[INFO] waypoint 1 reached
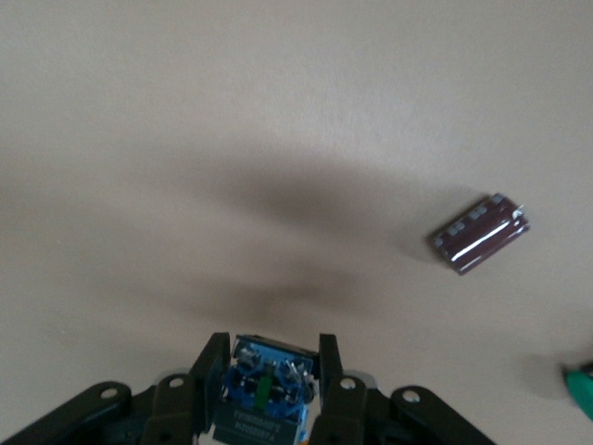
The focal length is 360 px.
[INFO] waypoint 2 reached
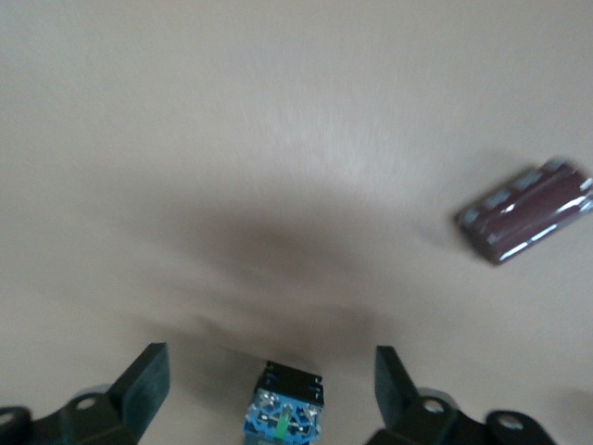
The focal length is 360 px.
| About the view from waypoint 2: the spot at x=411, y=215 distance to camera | 18.6cm |
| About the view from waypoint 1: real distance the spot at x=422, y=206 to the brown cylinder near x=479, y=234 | 4.1cm |
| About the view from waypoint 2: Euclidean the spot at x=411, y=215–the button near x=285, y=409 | 11.6cm |
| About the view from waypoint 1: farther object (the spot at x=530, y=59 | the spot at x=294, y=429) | the spot at x=530, y=59 |
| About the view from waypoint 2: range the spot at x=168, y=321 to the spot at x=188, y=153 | 9.3cm |
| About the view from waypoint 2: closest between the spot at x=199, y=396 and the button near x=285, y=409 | the button near x=285, y=409 |
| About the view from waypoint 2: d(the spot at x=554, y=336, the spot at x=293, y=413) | 14.4cm |
